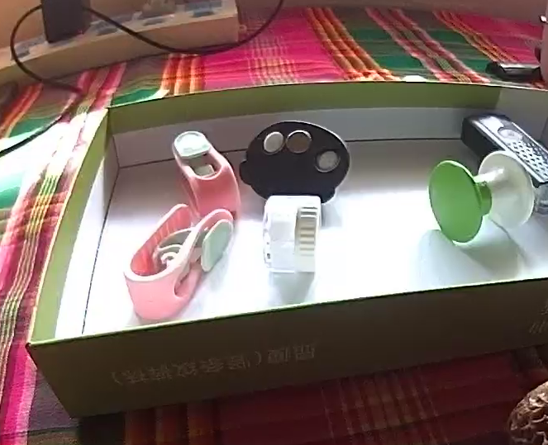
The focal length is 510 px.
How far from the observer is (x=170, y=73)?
37.0 centimetres

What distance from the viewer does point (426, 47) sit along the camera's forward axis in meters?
0.417

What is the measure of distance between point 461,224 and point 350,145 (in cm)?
8.9

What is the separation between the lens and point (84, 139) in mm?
296

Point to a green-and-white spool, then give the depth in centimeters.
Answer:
(480, 198), 17.8 centimeters

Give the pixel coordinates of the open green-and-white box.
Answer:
(344,351)

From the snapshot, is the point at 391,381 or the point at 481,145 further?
the point at 481,145

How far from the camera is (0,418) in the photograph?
0.494 ft

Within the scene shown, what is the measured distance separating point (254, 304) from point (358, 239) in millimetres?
52

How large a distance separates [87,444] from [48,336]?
35 mm

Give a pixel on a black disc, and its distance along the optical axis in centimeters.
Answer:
[294, 161], 22.0 centimeters

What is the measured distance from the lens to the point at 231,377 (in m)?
0.142

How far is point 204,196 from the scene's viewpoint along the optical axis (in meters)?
0.205

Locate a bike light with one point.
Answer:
(521,157)

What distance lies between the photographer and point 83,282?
7.20 inches

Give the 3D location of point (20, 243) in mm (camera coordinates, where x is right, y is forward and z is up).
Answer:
(-123, 224, -3)

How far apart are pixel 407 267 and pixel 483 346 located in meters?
0.048

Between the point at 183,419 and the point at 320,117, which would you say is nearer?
the point at 183,419

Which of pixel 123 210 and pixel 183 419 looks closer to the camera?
pixel 183 419

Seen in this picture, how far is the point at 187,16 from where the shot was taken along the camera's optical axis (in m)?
0.421

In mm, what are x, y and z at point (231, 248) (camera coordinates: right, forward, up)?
(-17, 202, -10)
